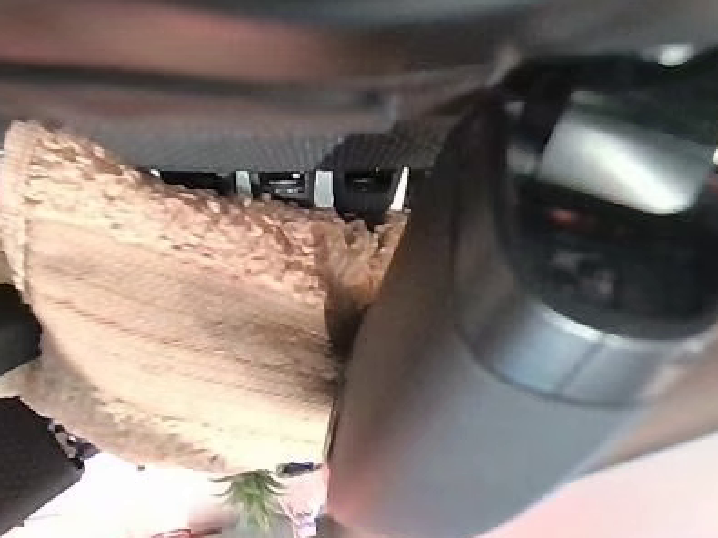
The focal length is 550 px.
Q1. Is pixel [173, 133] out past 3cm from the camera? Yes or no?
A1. Yes.

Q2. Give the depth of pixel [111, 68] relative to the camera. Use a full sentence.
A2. The distance from the camera to pixel [111, 68] is 5.3cm.

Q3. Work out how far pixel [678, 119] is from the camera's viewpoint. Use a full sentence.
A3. Relative to the camera, pixel [678, 119] sits at a depth of 5.6cm.

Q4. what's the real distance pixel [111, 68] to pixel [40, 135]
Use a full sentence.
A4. Between pixel [111, 68] and pixel [40, 135], the distance is 3.9cm.

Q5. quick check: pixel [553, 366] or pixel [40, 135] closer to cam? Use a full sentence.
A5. Between pixel [553, 366] and pixel [40, 135], the one closer to the camera is pixel [553, 366].

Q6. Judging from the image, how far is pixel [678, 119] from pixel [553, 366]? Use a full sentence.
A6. The direct distance between pixel [678, 119] and pixel [553, 366] works out to 2.6cm.

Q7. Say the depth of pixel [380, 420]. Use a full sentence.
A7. By my estimate, pixel [380, 420] is 8.1cm from the camera.

